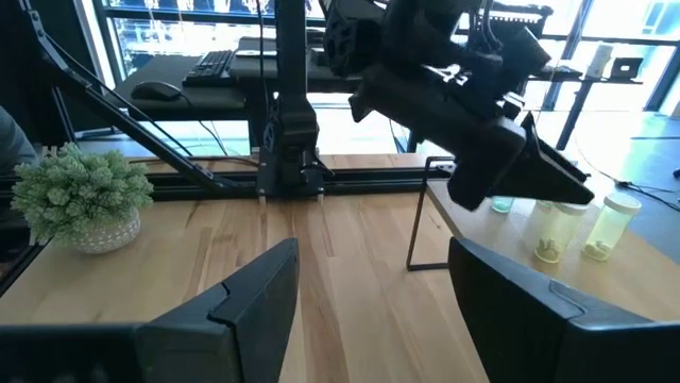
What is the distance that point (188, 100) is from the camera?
898 mm

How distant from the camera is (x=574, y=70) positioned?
7.908ft

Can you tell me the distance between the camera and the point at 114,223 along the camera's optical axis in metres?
0.461

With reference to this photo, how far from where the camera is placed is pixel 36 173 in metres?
0.422

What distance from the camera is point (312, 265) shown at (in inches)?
19.80

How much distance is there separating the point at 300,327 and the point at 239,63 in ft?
2.667

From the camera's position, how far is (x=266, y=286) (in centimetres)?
7.2

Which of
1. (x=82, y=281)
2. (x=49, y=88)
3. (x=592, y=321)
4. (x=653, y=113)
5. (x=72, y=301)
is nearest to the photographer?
(x=592, y=321)

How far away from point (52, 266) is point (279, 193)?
1.119 ft

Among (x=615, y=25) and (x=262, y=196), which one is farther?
(x=615, y=25)

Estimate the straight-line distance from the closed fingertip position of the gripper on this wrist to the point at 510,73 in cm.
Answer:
25.6

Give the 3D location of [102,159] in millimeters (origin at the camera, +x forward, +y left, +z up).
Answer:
(454, 326, 43)

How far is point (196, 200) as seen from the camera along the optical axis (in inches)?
24.67

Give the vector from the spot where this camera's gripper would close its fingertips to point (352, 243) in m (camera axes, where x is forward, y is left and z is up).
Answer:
(0.446, 0.003, -0.064)

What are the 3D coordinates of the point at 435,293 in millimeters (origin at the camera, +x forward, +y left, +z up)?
(474, -121, -140)

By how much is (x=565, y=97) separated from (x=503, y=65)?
3.791 m

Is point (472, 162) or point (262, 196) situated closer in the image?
point (472, 162)

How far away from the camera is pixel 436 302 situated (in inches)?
18.09

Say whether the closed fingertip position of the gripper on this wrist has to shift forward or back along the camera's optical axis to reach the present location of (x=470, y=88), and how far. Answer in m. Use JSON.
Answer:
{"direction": "forward", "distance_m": 0.171}

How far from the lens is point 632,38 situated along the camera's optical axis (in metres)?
3.627

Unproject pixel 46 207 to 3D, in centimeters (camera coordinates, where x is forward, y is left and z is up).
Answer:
(41.5, 36.7, -2.0)

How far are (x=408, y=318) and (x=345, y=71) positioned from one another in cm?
30.4

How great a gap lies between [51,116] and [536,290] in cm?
66.2

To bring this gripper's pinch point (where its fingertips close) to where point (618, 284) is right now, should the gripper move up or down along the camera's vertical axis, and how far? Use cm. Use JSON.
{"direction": "down", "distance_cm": 6.5}

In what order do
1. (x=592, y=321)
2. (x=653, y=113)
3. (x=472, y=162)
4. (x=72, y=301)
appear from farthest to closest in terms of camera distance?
(x=653, y=113)
(x=72, y=301)
(x=472, y=162)
(x=592, y=321)

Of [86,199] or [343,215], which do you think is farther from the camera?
[343,215]

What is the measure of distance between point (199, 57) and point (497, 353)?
4.867 ft
